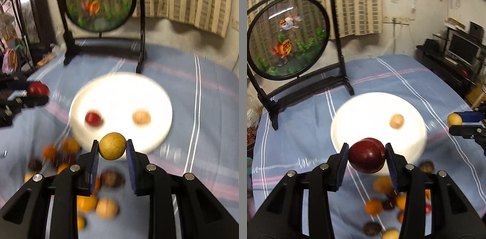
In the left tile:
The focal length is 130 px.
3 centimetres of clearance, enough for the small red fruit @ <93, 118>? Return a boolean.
false
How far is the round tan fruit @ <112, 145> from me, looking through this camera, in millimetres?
~104 millimetres
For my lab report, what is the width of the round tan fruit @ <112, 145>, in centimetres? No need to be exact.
~2 centimetres
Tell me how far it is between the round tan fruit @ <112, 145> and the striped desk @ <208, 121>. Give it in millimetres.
~303 millimetres
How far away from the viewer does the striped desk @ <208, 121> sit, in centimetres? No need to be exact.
~27 centimetres
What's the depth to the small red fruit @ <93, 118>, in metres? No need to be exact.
~0.28 metres
